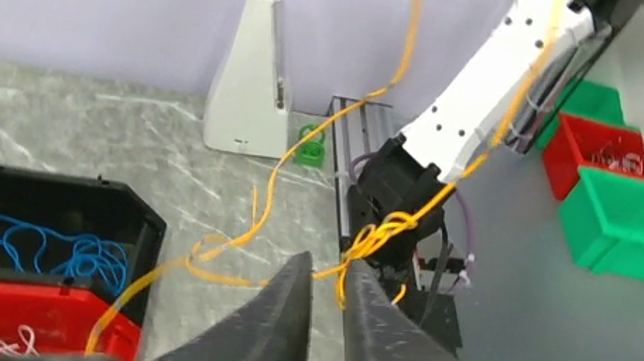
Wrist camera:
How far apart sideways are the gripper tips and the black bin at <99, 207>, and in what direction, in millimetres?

left: 234 millimetres

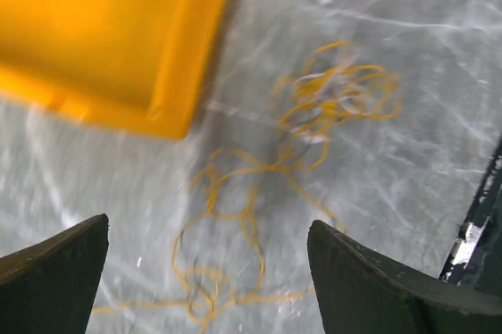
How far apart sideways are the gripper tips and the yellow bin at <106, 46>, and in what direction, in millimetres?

left: 74 millimetres

